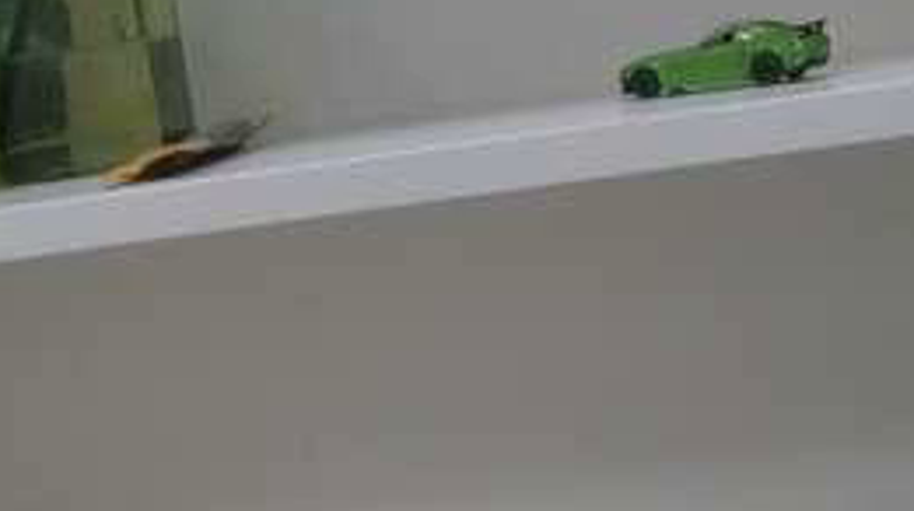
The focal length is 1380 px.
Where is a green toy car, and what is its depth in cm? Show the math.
Position in the image: (726, 57)
Opposite edges: (616, 73), (831, 43)
Size in the image = sqrt((831 - 616)^2 + (73 - 43)^2) = 217 px
Actual size: about 8.3 cm
Depth = focal length * actual size / size in the image = 1380 * 8.3 / 217 = 52.8 cm
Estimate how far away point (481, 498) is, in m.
0.734
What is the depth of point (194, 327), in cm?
72.3
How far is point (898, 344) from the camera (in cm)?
70.8
